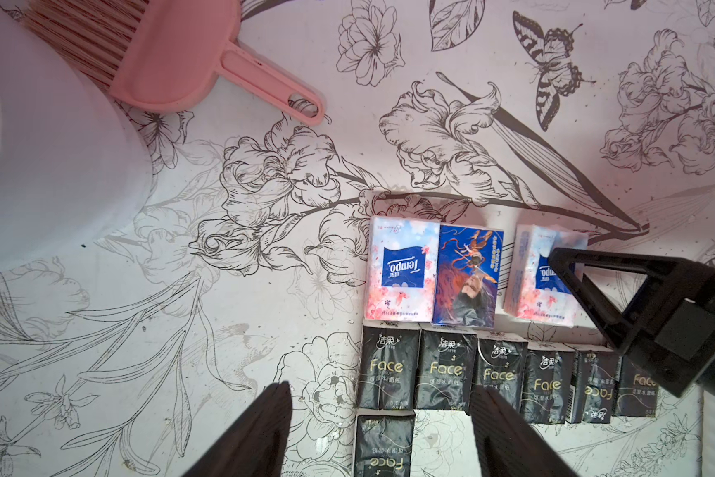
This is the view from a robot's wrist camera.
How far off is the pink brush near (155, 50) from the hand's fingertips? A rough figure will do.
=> Around 26 cm.
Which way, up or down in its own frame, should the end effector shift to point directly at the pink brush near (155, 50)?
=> Up.
